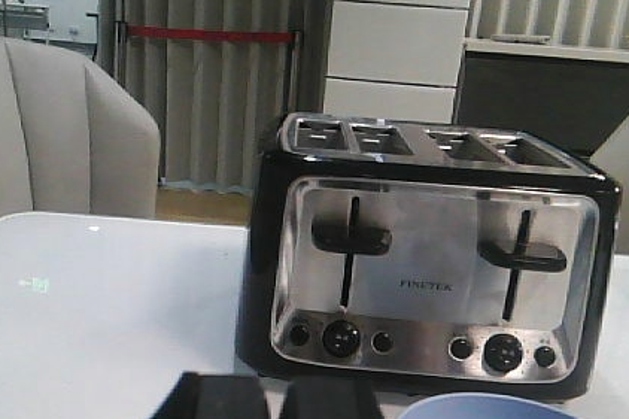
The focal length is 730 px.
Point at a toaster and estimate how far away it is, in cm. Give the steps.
Pixel: (427, 258)
Edge pixels: (249, 236), (607, 278)
Size in pixels = sqrt((607 - 249)^2 + (278 - 236)^2) = 360 px
Real size: about 24.6 cm
Distance = focal length * real size / size in pixels = 730 * 24.6 / 360 = 49.9 cm
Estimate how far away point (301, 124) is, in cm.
65.6
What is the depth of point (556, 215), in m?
0.489
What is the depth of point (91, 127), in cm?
160.2
